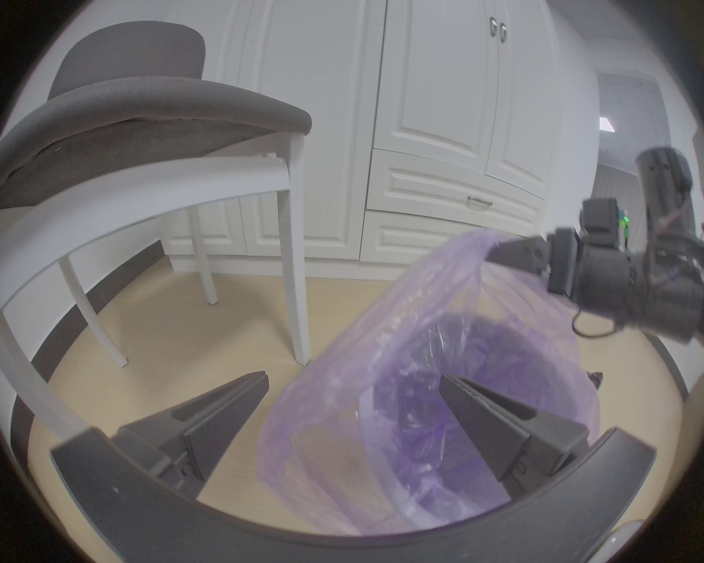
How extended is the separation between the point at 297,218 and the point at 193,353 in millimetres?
425

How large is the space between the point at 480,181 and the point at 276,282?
31.36 inches

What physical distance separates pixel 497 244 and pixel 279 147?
25.2 cm

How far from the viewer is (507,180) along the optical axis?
1.708 ft

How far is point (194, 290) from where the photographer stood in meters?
0.559

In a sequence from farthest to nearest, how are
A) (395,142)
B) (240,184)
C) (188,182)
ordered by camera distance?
(395,142) > (240,184) > (188,182)

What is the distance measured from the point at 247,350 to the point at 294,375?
0.441 feet

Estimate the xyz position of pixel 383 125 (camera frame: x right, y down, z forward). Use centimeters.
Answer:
(9.0, -44.3, 43.7)

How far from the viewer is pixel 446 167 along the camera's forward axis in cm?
50.1

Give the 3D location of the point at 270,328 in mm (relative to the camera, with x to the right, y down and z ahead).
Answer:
(-216, 122, 473)

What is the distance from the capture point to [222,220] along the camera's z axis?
548 mm

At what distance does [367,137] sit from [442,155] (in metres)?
0.234

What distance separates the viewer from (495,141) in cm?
44.9

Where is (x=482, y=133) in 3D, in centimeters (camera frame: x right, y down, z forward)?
(42.6, -48.5, 43.9)

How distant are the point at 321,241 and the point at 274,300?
24.3 centimetres

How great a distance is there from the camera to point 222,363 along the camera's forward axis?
14.19 inches

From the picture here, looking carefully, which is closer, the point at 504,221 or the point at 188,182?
the point at 188,182

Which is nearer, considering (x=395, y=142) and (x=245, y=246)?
(x=395, y=142)

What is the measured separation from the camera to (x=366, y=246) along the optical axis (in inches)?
25.24

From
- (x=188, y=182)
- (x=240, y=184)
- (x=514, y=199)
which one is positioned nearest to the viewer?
(x=188, y=182)

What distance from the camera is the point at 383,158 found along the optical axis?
0.486m

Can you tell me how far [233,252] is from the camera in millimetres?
613

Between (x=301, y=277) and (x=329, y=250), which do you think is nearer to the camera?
(x=301, y=277)
